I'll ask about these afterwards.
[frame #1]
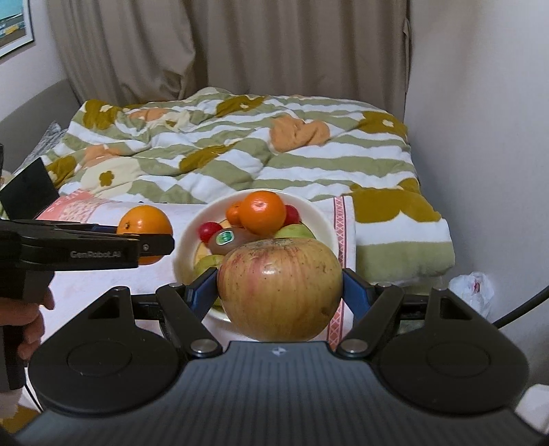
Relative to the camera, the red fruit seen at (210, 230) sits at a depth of 13 inches.
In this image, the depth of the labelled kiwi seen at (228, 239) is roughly 12 inches.
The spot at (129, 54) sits 43 inches from the camera.
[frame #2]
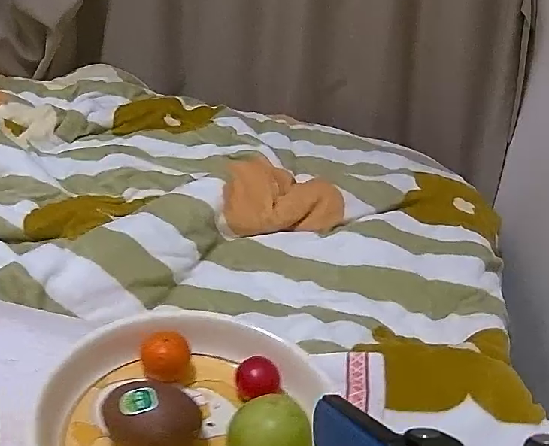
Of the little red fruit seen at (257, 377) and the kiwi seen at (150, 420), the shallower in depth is the kiwi.
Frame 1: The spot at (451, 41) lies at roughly 23 inches from the camera.
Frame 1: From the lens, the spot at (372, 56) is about 43 inches away.
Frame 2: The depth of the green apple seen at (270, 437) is 12 inches.
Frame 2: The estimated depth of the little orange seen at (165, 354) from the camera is 15 inches.
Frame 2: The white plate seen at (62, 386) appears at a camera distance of 13 inches.
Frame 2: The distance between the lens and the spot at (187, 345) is 15 inches.
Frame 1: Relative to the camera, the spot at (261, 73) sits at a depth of 51 inches.
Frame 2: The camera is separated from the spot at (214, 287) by 32 inches.
